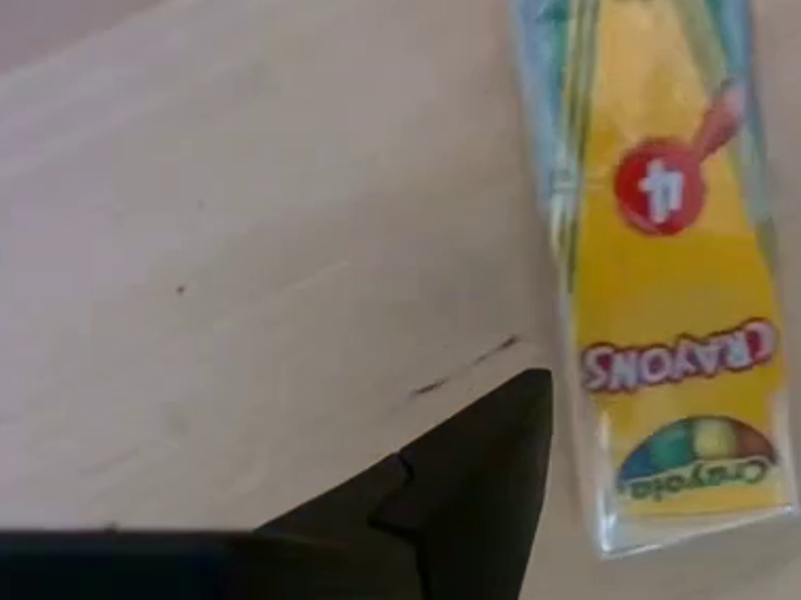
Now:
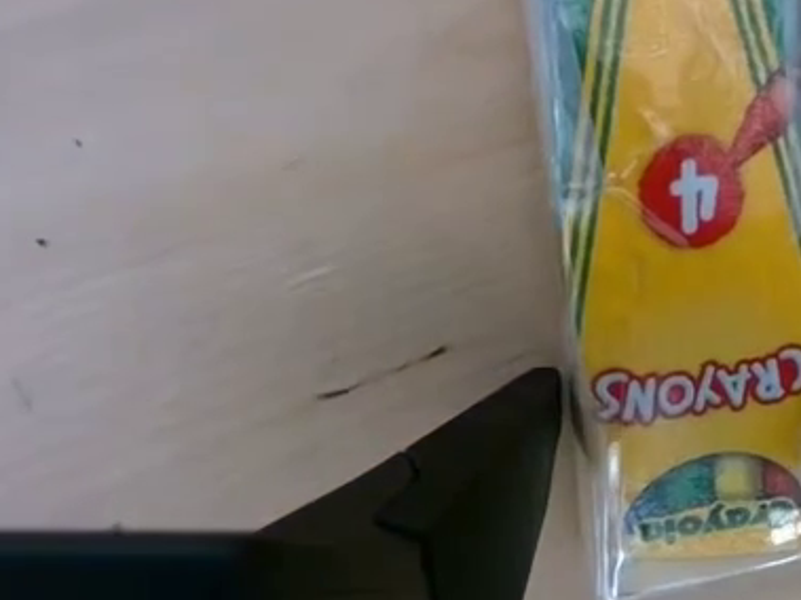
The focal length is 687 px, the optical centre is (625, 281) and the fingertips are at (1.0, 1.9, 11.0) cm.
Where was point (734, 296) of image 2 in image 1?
[708, 276]
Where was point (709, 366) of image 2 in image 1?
[683, 339]
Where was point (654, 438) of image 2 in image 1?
[638, 405]
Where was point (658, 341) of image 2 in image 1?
[637, 318]
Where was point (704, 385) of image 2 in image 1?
[680, 356]
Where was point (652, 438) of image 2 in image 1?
[636, 405]
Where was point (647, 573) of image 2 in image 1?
[639, 529]
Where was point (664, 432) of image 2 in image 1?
[647, 398]
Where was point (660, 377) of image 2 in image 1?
[640, 349]
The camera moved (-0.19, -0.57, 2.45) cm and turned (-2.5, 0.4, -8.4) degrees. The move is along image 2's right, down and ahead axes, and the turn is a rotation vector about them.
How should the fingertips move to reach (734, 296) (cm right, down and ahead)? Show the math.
Same point in image 1: (708, 276)
Lens distortion: small
Without the rotation = (708, 276) rotated by (2.5, -0.4, 8.4) degrees = (705, 258)
Parallax in y = 258 - 296 = -38 px
Pixels from centre = 258 - 281 = -23 px
Depth = (focal length * move down - pixels from centre * move ahead) / parallax = (687 * (-0.57) - (-23) * 2.45) / (-38) = (-391.59 - (-56.35)) / (-38) = -335.24 / (-38) = 8.8 cm
Right of the camera = (x - centre x) * depth / focal length = (734 - 625) * 8.8 / 687 = 1.4 cm
Down from the camera = (y - centre y) * depth / focal length = (296 - 281) * 8.8 / 687 = 0.2 cm
From the fingertips = (right, down, depth) - fingertips = (1.4, 0.2, 8.8) - (1.0, 1.9, 11.0) = (0.4, -1.7, -2.2) cm
If I closed now, would that point be between the fingertips? no
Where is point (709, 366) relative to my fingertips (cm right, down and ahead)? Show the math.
Same point in image 1: (683, 339)
Lens distortion: small
Without the rotation = (683, 339) rotated by (2.5, -0.4, 8.4) degrees = (671, 316)
Parallax in y = 316 - 366 = -50 px
Pixels from centre = 316 - 281 = 35 px
Depth = (focal length * move down - pixels from centre * move ahead) / parallax = (687 * (-0.57) - 35 * 2.45) / (-50) = (-391.59 - 85.75) / (-50) = -477.34 / (-50) = 9.5 cm
Right of the camera = (x - centre x) * depth / focal length = (709 - 625) * 9.5 / 687 = 1.2 cm
Down from the camera = (y - centre y) * depth / focal length = (366 - 281) * 9.5 / 687 = 1.2 cm
From the fingertips = (right, down, depth) - fingertips = (1.2, 1.2, 9.5) - (1.0, 1.9, 11.0) = (0.2, -0.7, -1.5) cm
If I closed now, would that point be between the fingertips? maybe
